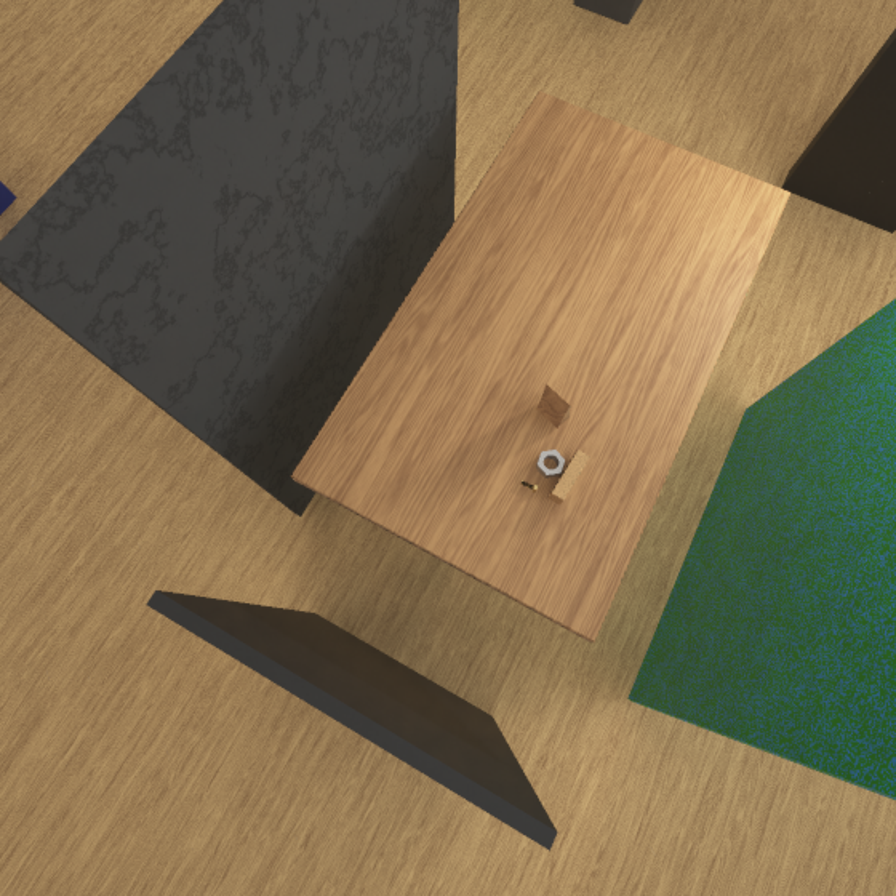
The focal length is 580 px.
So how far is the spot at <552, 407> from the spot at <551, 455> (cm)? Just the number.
8
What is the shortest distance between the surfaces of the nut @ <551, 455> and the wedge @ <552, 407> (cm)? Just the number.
4
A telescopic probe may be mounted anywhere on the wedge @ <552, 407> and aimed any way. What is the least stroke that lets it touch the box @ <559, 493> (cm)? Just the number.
5
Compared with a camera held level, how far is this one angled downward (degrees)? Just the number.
72
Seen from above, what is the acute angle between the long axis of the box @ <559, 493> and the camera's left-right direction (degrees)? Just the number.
57
